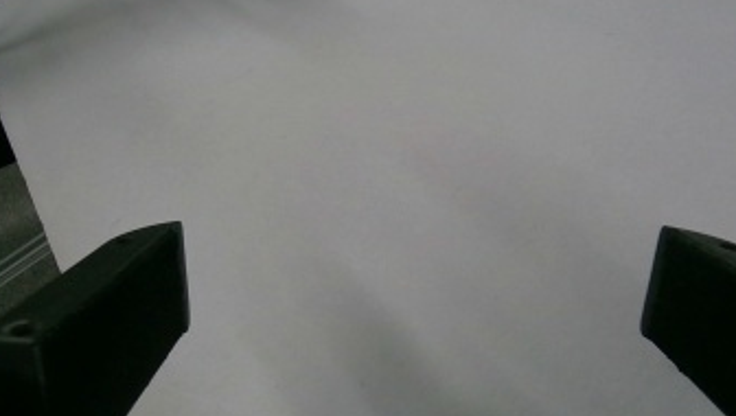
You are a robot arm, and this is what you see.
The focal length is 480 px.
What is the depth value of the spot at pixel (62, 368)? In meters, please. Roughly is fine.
0.06 m

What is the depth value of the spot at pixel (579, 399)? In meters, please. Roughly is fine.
0.13 m

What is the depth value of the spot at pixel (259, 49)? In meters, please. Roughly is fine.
0.28 m

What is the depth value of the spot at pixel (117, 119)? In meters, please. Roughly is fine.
0.28 m

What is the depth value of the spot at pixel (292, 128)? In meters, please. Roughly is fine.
0.23 m

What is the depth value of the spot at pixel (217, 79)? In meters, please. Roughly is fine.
0.27 m

